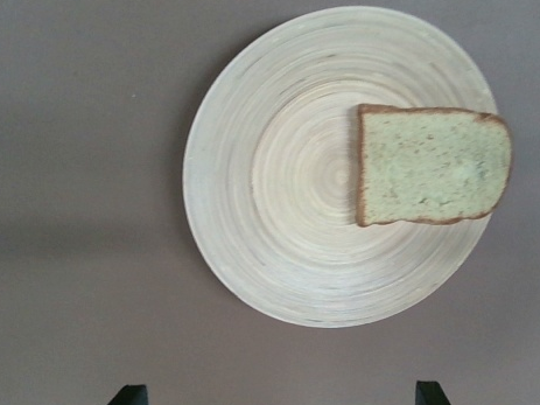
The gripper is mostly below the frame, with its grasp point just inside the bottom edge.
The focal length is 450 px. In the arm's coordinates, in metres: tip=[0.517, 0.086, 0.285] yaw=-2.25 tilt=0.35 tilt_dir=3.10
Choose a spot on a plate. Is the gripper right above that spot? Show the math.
Plate: at (271, 156)
Where the gripper would land: (237, 186)
Gap right in the image ≈ 0.034 m
Gap up in the image ≈ 0.023 m
Image right, in the arm's axes = (cos(yaw), sin(yaw)) = (cos(-2.25), sin(-2.25)) = (-0.628, -0.778)
Image up, in the arm's axes = (-sin(yaw), cos(yaw)) = (0.778, -0.628)
Move = gap right * image right + gap up * image up = 0.034 * (-0.628, -0.778) + 0.023 * (0.778, -0.628) = (-0.003, -0.041) m
Target = tip + move = (0.517, 0.086) + (-0.003, -0.041) = (0.514, 0.045) m
Length of the move = sqrt((-0.003)^2 + (-0.041)^2) = 0.041 m
Lined up (within 0.02 m)? 0.041 >= 0.02, so no
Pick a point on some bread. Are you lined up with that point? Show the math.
Bread: at (437, 162)
Where the gripper would land: (237, 186)
Gap right in the image ≈ 0.184 m
Gap up in the image ≈ 0.015 m
Image right, in the arm's axes = (cos(yaw), sin(yaw)) = (cos(-2.25), sin(-2.25)) = (-0.628, -0.778)
Image up, in the arm's axes = (-sin(yaw), cos(yaw)) = (0.778, -0.628)
Move = gap right * image right + gap up * image up = 0.184 * (-0.628, -0.778) + 0.015 * (0.778, -0.628) = (-0.104, -0.153) m
Target = tip + move = (0.517, 0.086) + (-0.104, -0.153) = (0.413, -0.067) m
Length of the move = sqrt((-0.104)^2 + (-0.153)^2) = 0.185 m
Lined up (within 0.02 m)? 0.185 >= 0.02, so no
